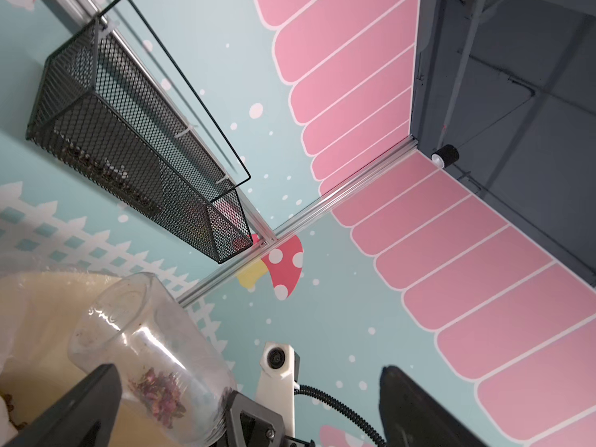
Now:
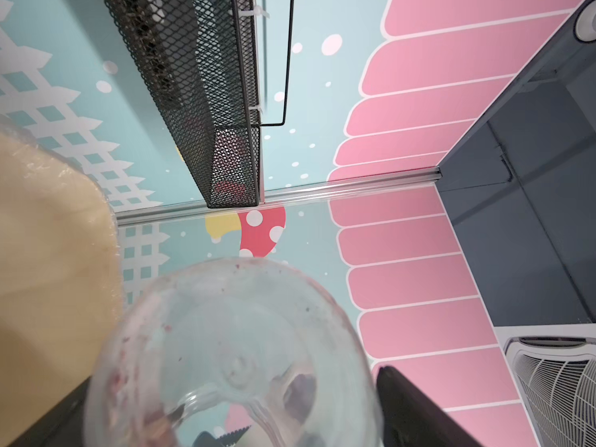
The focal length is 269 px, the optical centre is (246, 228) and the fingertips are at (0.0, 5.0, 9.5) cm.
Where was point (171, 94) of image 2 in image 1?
[151, 206]
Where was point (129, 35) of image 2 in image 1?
[115, 191]
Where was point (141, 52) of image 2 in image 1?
[125, 195]
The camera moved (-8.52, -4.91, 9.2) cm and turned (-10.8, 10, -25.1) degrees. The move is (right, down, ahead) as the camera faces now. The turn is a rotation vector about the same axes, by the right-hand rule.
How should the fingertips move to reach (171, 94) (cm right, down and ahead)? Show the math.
In image 1: (151, 206)
Lens distortion: small
Corrected for the turn = (151, 206) rotated by (10.8, -10, 25.1) degrees = (122, 96)
Parallax in x = 122 − 171 = -49 px
Pixels from centre = 122 − 246 = -124 px
Depth = (focal length × move right − pixels from centre × move ahead) ÷ parallax = (269 × (-8.52) − (-124) × 9.2) ÷ (-49) = (-2291.88 − (-1140.8)) ÷ (-49) = -1151.08 ÷ (-49) = 23.5 cm
Right of the camera ≈ -6.6 cm
Down from the camera ≈ -11.0 cm
From the fingertips = (right, down, depth) − fingertips = (-6.6, -11.0, 23.5) − (0.0, 5.0, 9.5) = (-6.6, -16.0, 14.0) cm
Between the fingers? no
